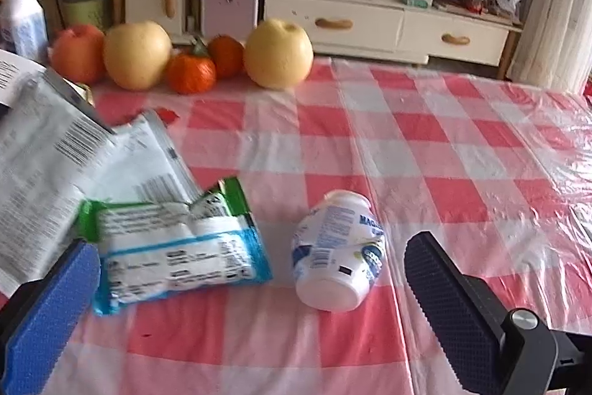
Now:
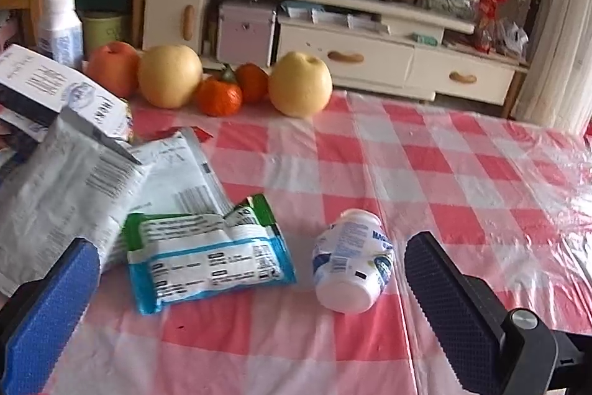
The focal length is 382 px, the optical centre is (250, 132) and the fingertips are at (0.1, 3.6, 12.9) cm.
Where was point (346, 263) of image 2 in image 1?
[329, 256]
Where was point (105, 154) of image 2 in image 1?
[58, 147]
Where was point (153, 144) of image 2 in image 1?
[113, 130]
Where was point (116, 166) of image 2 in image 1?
[71, 158]
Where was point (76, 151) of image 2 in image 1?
[27, 146]
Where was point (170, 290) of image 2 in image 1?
[126, 291]
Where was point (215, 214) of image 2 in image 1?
[180, 204]
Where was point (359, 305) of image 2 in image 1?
[346, 303]
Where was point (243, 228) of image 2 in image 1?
[209, 221]
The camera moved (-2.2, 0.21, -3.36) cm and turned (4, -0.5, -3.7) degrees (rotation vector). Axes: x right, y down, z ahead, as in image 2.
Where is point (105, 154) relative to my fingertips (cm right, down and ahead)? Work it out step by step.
Same point in image 1: (58, 147)
Lens distortion: too large to triangulate
Depth by eye ~ 26.5 cm
Right of the camera ~ -10.6 cm
Down from the camera ~ 1.6 cm
Offset = (right, down, depth) - fingertips = (-10.6, 1.6, 26.5) - (0.1, 3.6, 12.9) = (-10.7, -2.0, 13.6) cm
Between the fingers? no
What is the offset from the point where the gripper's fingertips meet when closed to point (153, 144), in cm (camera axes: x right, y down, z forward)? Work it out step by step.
Same point in image 1: (113, 130)
Lens distortion: too large to triangulate
Depth by eye ~ 30.8 cm
Right of the camera ~ -8.1 cm
Down from the camera ~ 1.0 cm
Offset = (right, down, depth) - fingertips = (-8.1, 1.0, 30.8) - (0.1, 3.6, 12.9) = (-8.2, -2.6, 17.9) cm
Between the fingers? no
